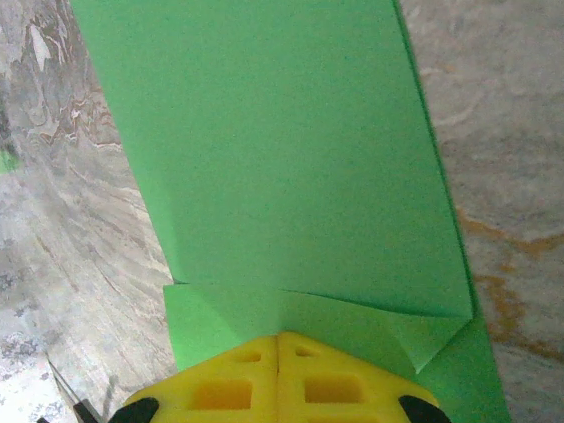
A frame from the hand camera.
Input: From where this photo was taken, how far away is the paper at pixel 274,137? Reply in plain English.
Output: The z-distance from the camera to the paper at pixel 274,137 is 7.4 centimetres.
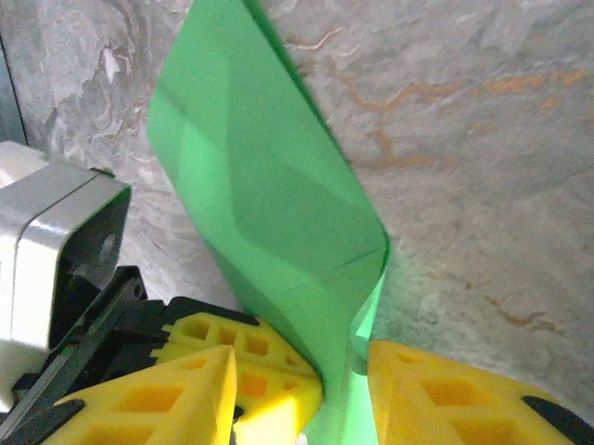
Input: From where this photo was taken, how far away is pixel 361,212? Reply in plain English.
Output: The z-distance from the camera to pixel 361,212 is 10.7 centimetres.
